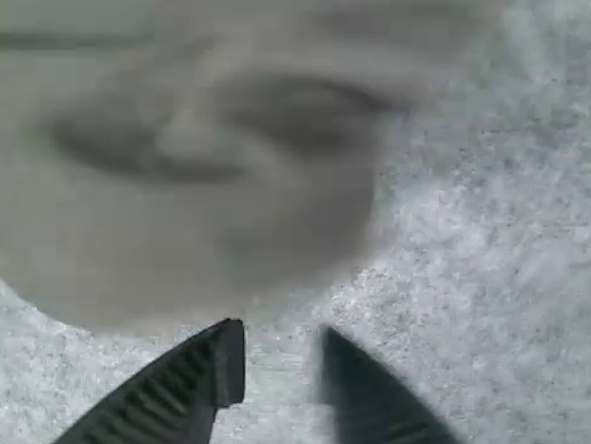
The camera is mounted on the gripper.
distance the spot at [522, 346] to the spot at [401, 107] (centimetres)	10.6
the spot at [343, 306] depth (from camera) (centimetres)	20.7
camera proximity the spot at [316, 394] vs the spot at [584, 182]	spot at [584, 182]
the spot at [87, 75] camera depth (centimetres)	17.5
the spot at [343, 306] ↔ the spot at [135, 248] distance (centimetres)	8.0
